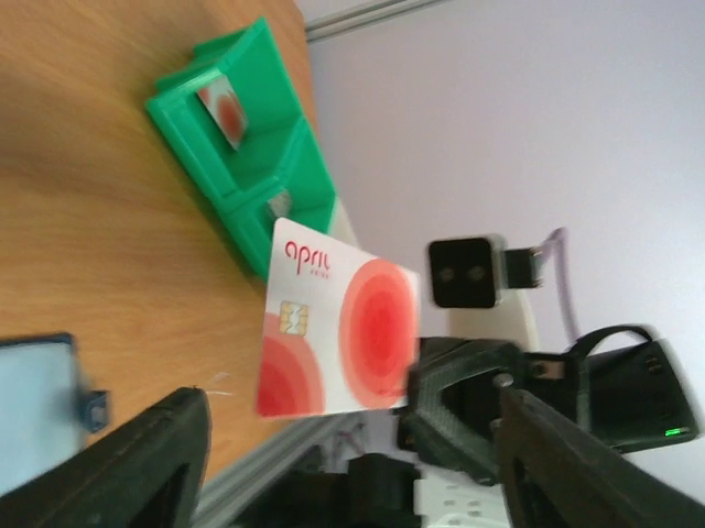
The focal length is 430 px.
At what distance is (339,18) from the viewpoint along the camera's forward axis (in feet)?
2.723

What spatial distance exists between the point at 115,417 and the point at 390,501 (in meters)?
0.277

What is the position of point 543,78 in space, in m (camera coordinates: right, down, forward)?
(0.331, -0.310, 0.728)

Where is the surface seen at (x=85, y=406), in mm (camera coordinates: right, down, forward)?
(-156, 86, 252)

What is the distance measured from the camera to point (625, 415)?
249mm

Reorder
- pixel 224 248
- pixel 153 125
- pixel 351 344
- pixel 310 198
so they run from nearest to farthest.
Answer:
1. pixel 351 344
2. pixel 153 125
3. pixel 224 248
4. pixel 310 198

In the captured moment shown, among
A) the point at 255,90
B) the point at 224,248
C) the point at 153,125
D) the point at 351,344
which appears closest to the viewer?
the point at 351,344

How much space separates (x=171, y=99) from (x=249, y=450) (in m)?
0.349

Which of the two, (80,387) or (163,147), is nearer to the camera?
(80,387)

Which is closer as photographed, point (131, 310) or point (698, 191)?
point (131, 310)

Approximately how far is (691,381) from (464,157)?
1.596 ft

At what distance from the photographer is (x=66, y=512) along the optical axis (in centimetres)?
5.6

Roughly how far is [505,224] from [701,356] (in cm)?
34.0

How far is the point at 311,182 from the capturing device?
580mm

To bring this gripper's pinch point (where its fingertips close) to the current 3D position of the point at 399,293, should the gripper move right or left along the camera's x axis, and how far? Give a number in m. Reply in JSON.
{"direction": "right", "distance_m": 0.019}

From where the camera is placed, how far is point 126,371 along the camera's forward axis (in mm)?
316

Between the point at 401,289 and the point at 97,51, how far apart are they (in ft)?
1.061

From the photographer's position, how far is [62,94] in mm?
298

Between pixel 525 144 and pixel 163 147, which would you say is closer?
pixel 163 147

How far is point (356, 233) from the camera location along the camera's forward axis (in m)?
0.806

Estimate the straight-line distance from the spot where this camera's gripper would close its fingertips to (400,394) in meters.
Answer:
0.073

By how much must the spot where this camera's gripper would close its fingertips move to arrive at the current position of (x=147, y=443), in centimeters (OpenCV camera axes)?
(-3.6, -0.2, -2.0)

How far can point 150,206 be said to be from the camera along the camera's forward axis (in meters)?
0.364

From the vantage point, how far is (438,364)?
179 millimetres

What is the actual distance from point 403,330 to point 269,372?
68 mm

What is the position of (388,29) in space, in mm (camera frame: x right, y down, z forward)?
(75, -443, 819)

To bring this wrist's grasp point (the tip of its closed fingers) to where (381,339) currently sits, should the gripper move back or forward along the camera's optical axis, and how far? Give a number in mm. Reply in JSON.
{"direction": "forward", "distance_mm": 59}
